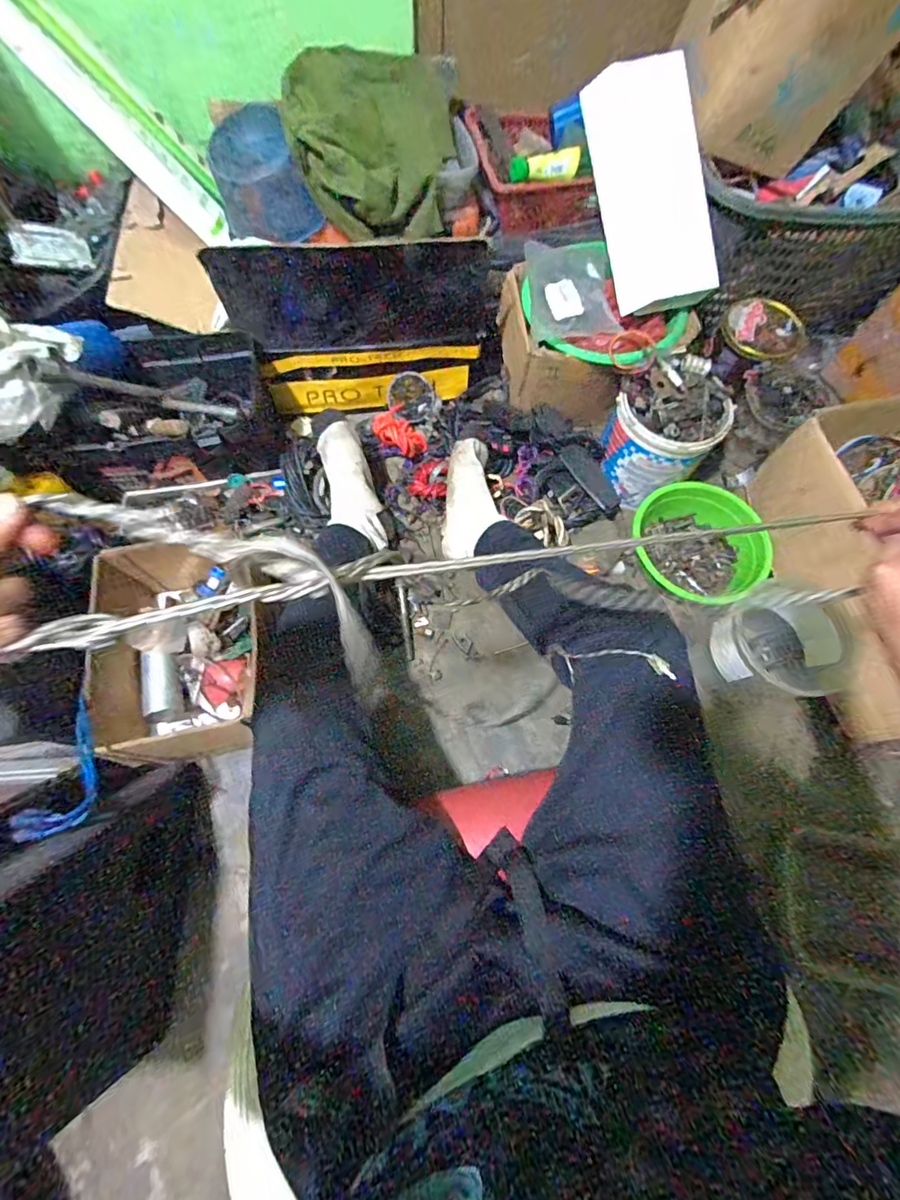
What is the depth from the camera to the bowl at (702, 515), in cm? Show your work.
Opposite edges: (635, 550), (773, 550)
Actual span across the view ≈ 23.7 cm
Apparent span = 773 - 635 = 138 px
Focal length ≈ 490 px
Depth = focal length × actual span / apparent span = 490 × 23.7 / 138 = 84.2 cm
